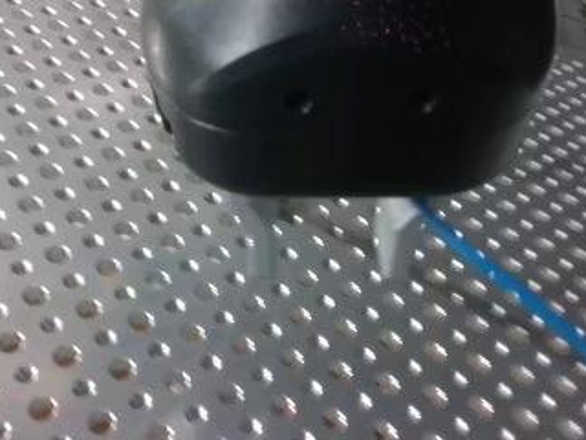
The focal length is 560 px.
Give me the depth of the point at <50, 209>.
=> Approximately 23.4 centimetres.
Quick one: depth of the point at <248, 340>?
=> Approximately 21.9 centimetres.
Could you estimate how far the point at <114, 235> is from the camera?
=> Approximately 23.4 centimetres.
Let me check the distance from the point at <50, 209> to the point at <453, 303>.
=> Approximately 18.2 centimetres.
Looking at this photo, what's the depth of the point at <215, 198>?
=> Approximately 26.1 centimetres.
